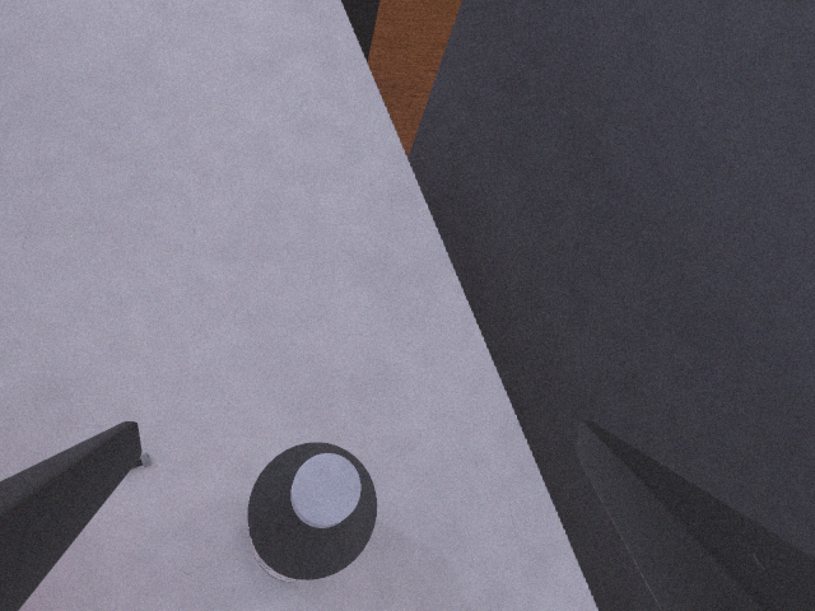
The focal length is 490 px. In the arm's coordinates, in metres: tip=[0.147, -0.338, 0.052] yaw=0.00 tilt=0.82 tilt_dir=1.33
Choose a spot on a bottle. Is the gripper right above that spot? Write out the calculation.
Bottle: pixel (315, 504)
Where the gripper would land if it went straight down: (316, 501)
Offset right in the image ≈ -0.001 m
Offset up in the image ≈ -0.001 m
Image right, in the arm's axes = (cos(yaw), sin(yaw)) = (cos(0.00), sin(0.00)) = (1.000, 0.000)
Image up, in the arm's axes = (-sin(yaw), cos(yaw)) = (0.000, 1.000)
Move = offset right · image right + offset up · image up = -0.001 · (1.000, 0.000) + (-0.001) · (0.000, 1.000) = (-0.001, -0.001) m
New position = tip + move = (0.147, -0.338) + (-0.001, -0.001) = (0.146, -0.339) m
Distance to move = √((-0.001)² + (-0.001)²) = 0.001 m
Lined up (within 0.02 m)? 0.001 < 0.02, so yes
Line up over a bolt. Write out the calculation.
Bolt: pixel (144, 461)
Where the gripper would land if it went straight down: (316, 501)
Offset right in the image ≈ -0.114 m
Offset up in the image ≈ 0.050 m
Image right, in the arm's axes = (cos(yaw), sin(yaw)) = (cos(0.00), sin(0.00)) = (1.000, 0.000)
Image up, in the arm's axes = (-sin(yaw), cos(yaw)) = (0.000, 1.000)
Move = offset right · image right + offset up · image up = -0.114 · (1.000, 0.000) + 0.050 · (0.000, 1.000) = (-0.114, 0.050) m
New position = tip + move = (0.147, -0.338) + (-0.114, 0.050) = (0.033, -0.288) m
Distance to move = √((-0.114)² + 0.050²) = 0.124 m
Lined up before the move (within 0.02 m)? 0.124 ≥ 0.02, so no
